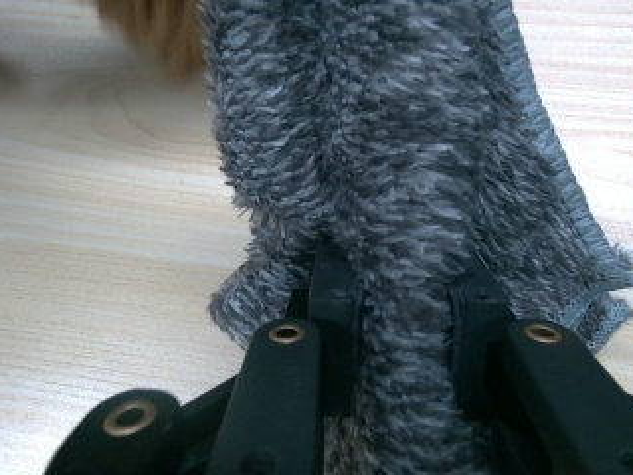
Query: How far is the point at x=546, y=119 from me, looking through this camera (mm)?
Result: About 87 mm.
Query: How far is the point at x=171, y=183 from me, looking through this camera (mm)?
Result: About 173 mm.
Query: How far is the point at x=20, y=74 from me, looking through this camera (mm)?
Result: About 205 mm.
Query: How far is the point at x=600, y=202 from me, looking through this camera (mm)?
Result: About 144 mm.
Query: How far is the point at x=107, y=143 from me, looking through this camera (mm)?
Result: About 184 mm.
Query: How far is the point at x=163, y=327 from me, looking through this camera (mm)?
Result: About 154 mm.
